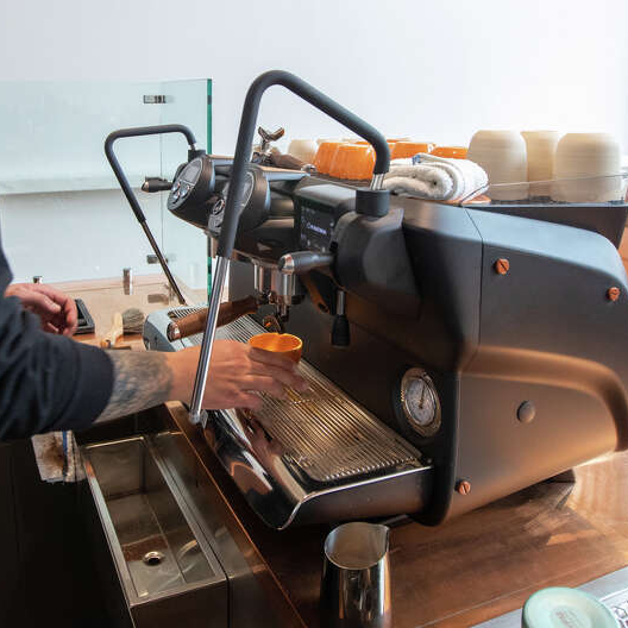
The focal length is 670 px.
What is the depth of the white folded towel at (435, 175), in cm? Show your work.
Opposite edges: (388, 171), (488, 186)
Physical size ≈ 13.2 cm
Size in pixels = √((488 - 388)² + (186 - 171)²) = 101 px
Depth = focal length × physical size / size in pixels = 670 × 13.2 / 101 = 87.6 cm
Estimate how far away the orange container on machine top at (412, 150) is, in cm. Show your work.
Opposite edges: (389, 148), (431, 146)
Physical size ≈ 7.1 cm
Size in pixels = √((431 - 389)² + (148 - 146)²) = 42 px
Depth = focal length × physical size / size in pixels = 670 × 7.1 / 42 = 113.3 cm
